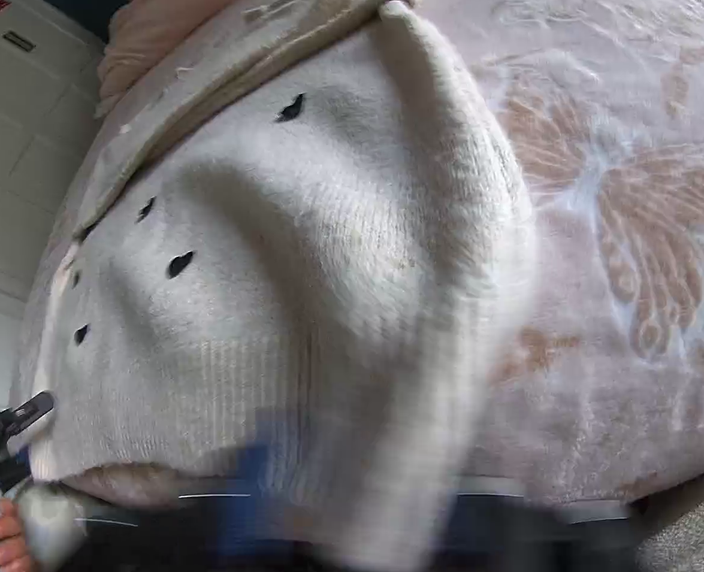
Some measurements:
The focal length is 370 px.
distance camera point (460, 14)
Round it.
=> 20 centimetres from the camera.
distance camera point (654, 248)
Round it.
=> 9 centimetres from the camera.
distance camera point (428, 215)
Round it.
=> 12 centimetres from the camera.
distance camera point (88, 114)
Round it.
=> 139 centimetres from the camera.
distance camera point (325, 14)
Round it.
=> 23 centimetres from the camera.
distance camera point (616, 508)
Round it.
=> 7 centimetres from the camera.
